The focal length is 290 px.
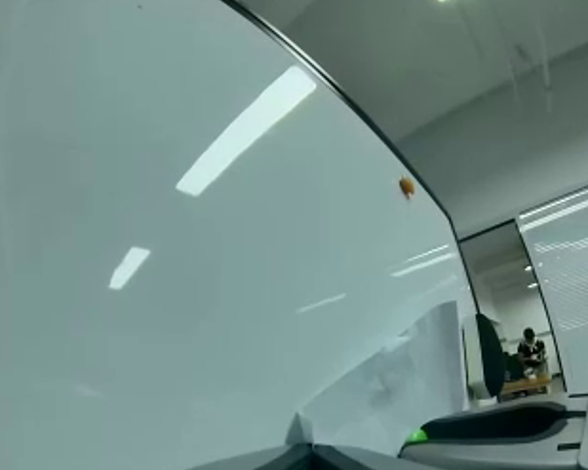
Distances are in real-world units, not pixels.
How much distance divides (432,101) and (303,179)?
2.926m

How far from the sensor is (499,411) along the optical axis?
0.430ft

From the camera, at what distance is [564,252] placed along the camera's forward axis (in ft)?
5.790

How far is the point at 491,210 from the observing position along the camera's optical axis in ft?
7.429

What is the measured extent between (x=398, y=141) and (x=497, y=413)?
3211mm

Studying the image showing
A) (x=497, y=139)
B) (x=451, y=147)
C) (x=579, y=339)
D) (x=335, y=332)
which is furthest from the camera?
(x=451, y=147)

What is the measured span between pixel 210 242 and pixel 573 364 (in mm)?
2651

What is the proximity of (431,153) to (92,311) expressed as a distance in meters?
3.179

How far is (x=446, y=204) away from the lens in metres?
2.571

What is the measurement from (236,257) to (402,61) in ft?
8.630

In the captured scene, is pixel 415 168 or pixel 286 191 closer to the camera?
pixel 286 191

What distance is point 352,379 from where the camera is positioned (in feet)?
0.434

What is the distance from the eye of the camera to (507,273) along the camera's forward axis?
235.8 cm

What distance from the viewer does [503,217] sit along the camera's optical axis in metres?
2.182

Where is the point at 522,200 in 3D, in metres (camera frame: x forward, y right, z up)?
(2.094, 1.923, 0.389)

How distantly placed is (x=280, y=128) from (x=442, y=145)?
302.6 cm

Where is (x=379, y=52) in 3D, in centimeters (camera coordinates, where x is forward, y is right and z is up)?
(208.0, 62.1, 143.0)

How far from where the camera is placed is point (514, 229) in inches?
86.72

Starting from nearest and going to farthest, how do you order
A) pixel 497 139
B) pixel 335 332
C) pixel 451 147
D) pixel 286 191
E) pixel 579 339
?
pixel 335 332, pixel 286 191, pixel 579 339, pixel 497 139, pixel 451 147

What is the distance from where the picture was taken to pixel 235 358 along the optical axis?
3.64 inches

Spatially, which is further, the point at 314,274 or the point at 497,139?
the point at 497,139

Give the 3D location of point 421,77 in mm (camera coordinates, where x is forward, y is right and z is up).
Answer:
(2276, 1039, 1387)

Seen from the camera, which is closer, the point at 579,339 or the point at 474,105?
the point at 579,339
